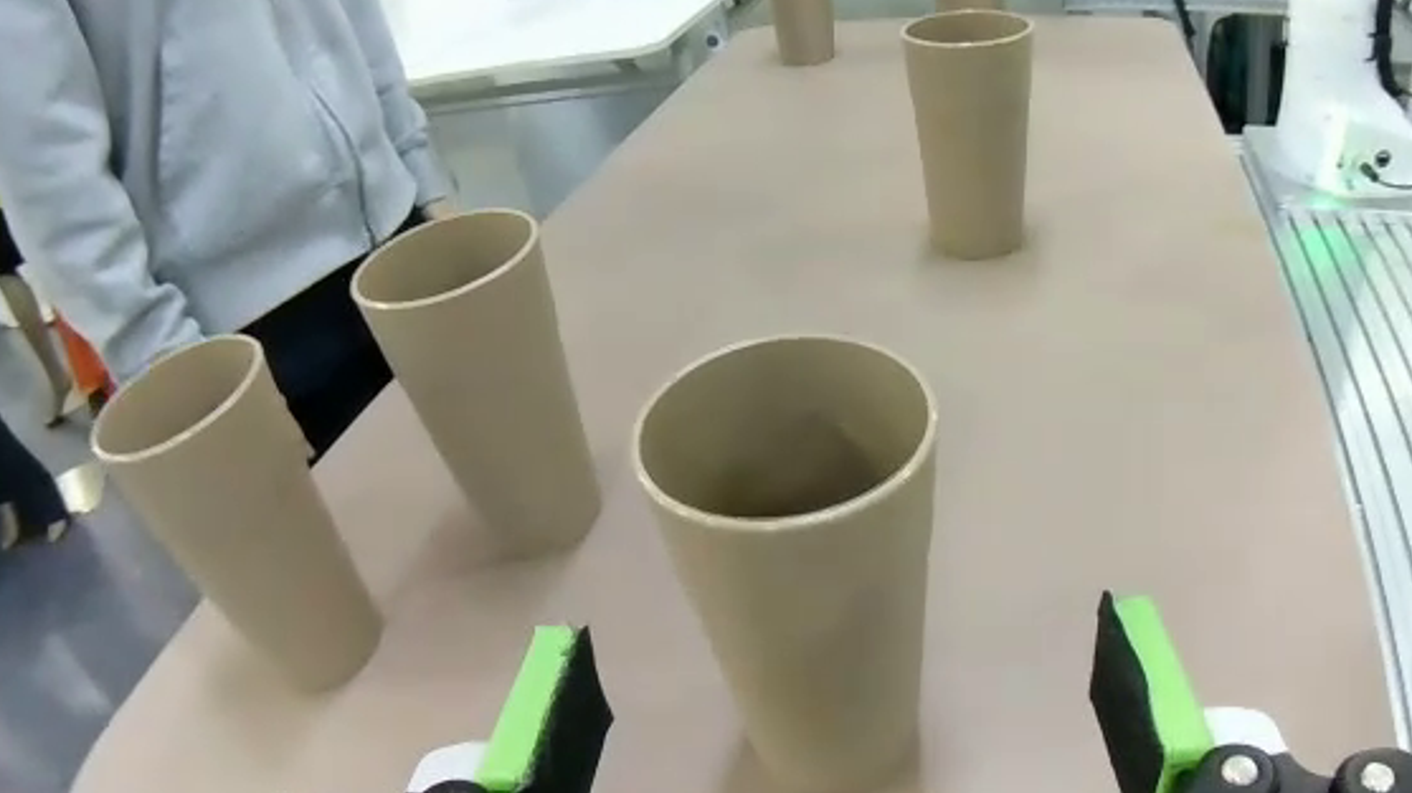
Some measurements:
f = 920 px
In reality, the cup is 2.9 inches wide.
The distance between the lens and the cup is 9.0 inches.
